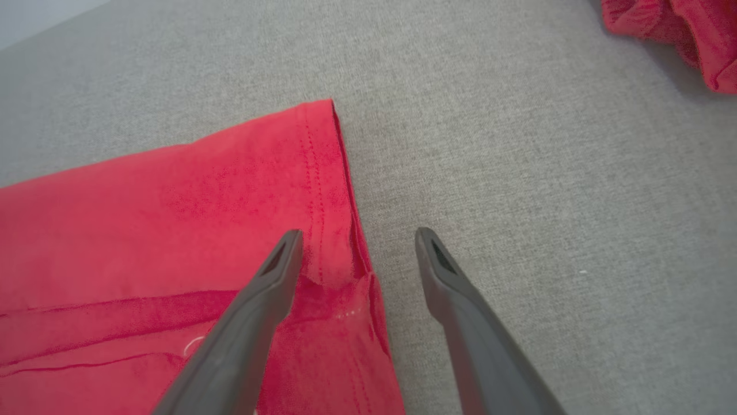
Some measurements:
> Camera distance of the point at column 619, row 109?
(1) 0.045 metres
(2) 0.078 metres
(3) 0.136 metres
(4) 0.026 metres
(3)
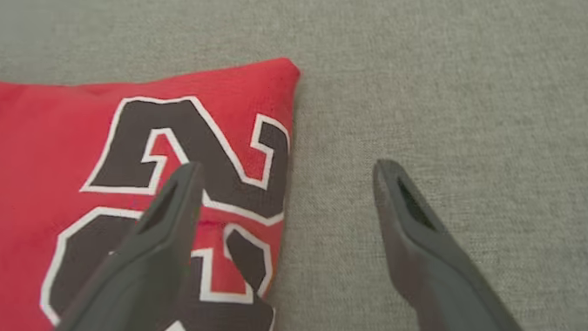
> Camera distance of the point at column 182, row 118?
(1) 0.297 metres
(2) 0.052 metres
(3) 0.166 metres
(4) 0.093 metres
(3)
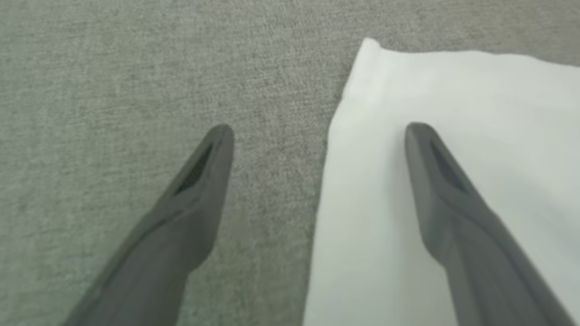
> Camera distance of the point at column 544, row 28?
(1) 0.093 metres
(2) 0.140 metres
(2)
